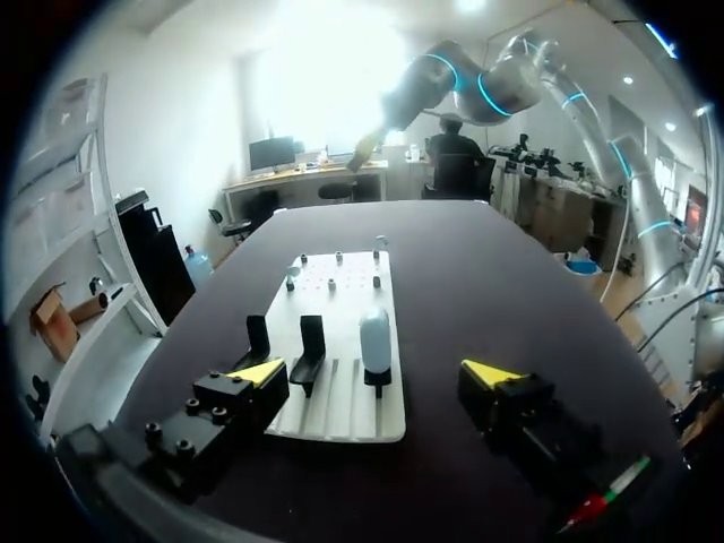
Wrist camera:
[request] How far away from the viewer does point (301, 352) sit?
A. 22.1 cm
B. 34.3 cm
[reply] A
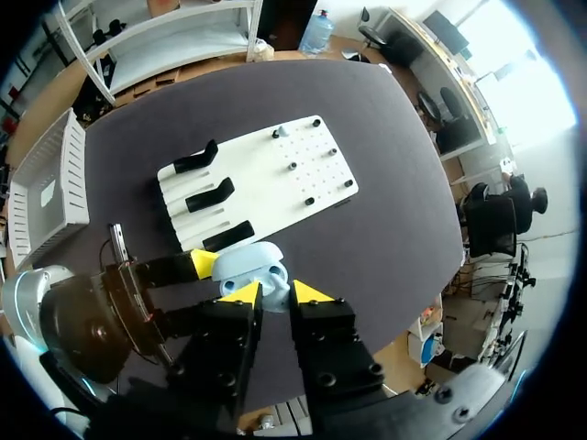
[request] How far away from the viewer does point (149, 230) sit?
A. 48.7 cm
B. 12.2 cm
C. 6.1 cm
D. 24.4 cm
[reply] D
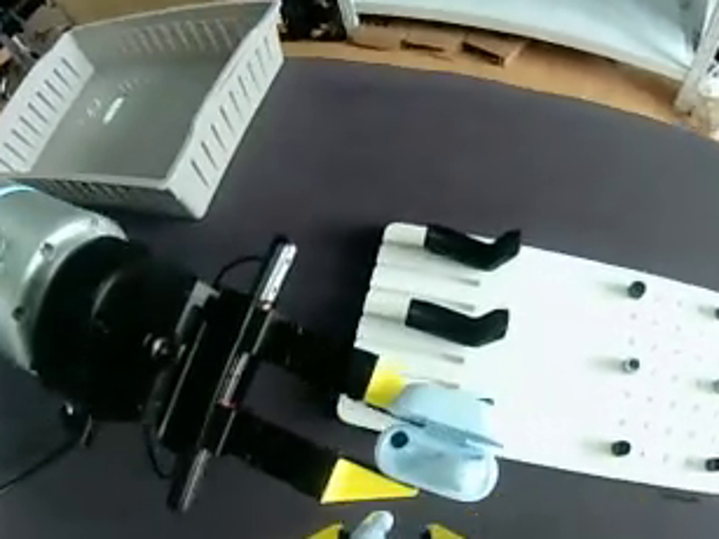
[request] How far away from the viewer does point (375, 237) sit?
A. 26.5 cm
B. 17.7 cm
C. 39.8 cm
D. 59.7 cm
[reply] C
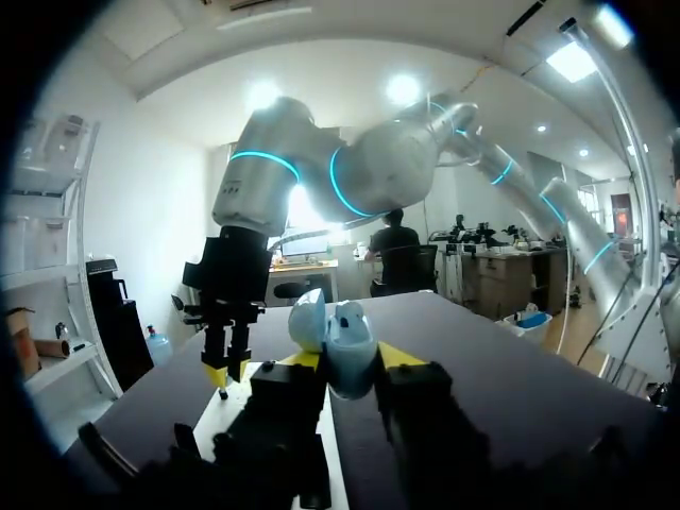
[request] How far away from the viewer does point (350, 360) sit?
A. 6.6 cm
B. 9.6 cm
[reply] B
